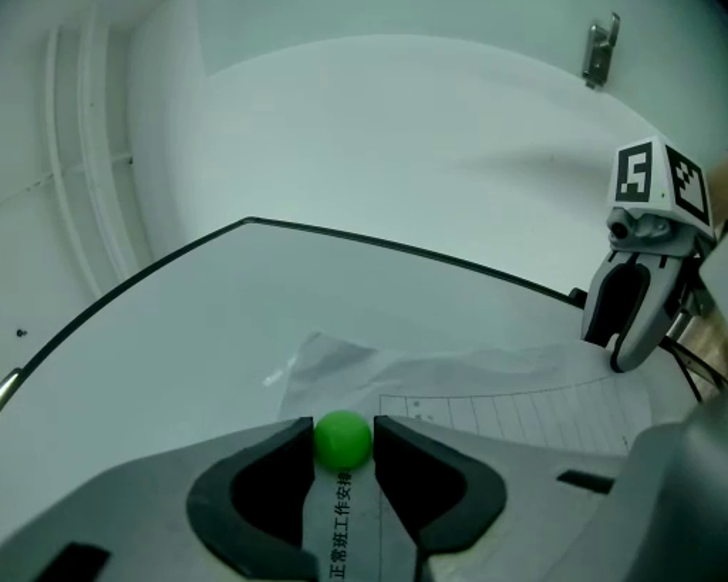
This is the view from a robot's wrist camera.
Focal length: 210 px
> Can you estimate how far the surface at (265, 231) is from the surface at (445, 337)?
30.1 cm.
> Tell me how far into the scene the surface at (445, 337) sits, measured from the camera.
16.8 cm.
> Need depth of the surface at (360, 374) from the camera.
13.1 cm.
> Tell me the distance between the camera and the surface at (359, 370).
13.4 cm.
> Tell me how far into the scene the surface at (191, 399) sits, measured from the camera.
9.5 cm.
